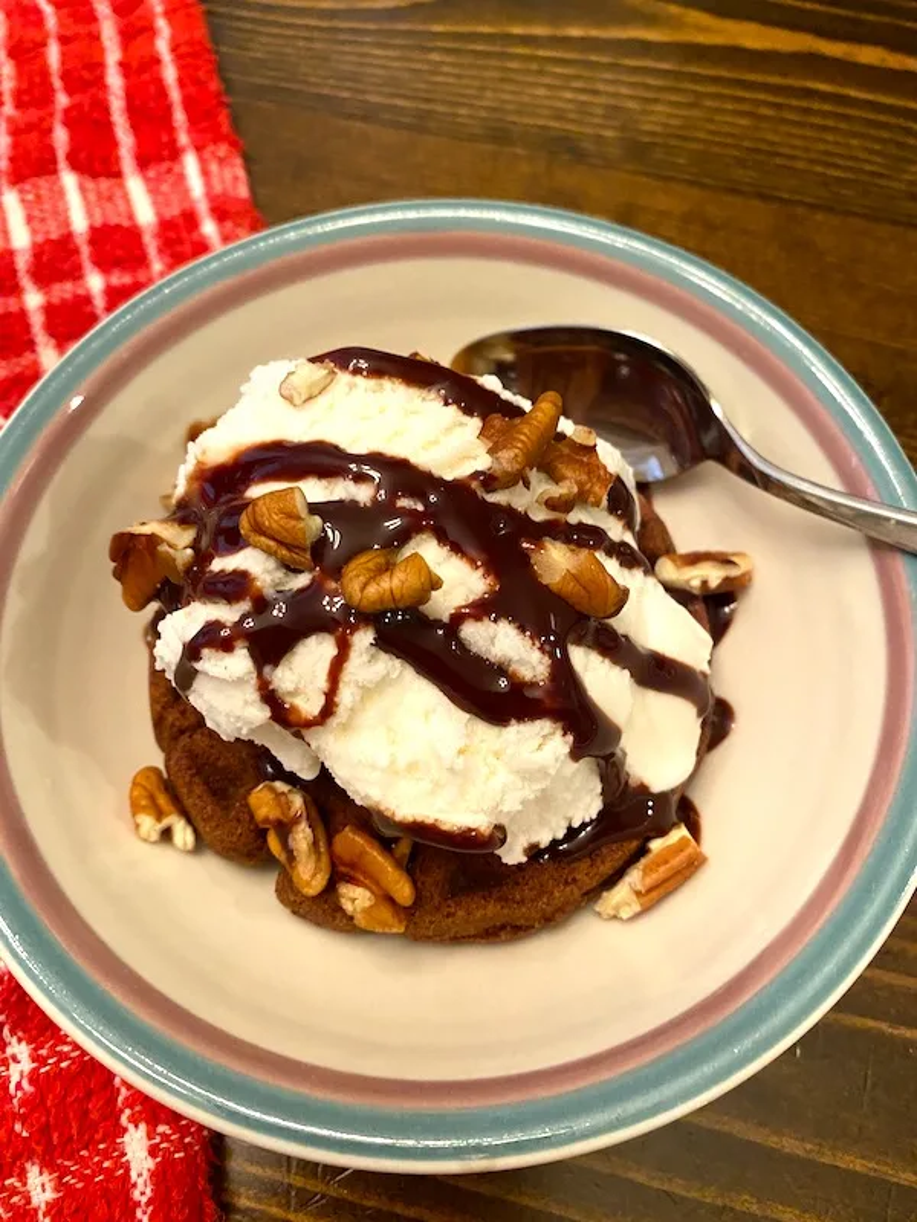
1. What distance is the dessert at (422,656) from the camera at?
Relative to the camera, the dessert at (422,656) sits at a depth of 31 cm.
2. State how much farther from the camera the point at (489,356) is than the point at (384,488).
Measured from the camera, the point at (489,356) sits behind the point at (384,488) by 7 cm.
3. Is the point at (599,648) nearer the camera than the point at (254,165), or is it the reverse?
Comparing the point at (599,648) and the point at (254,165), the smaller distance from the camera belongs to the point at (599,648).
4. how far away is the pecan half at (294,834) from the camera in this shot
The pecan half at (294,834) sits 34 cm from the camera.
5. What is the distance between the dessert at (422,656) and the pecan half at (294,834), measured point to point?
Going straight from the dessert at (422,656) to the pecan half at (294,834) covers 5 cm.
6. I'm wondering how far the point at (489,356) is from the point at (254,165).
Between the point at (254,165) and the point at (489,356), the distance is 10 cm.
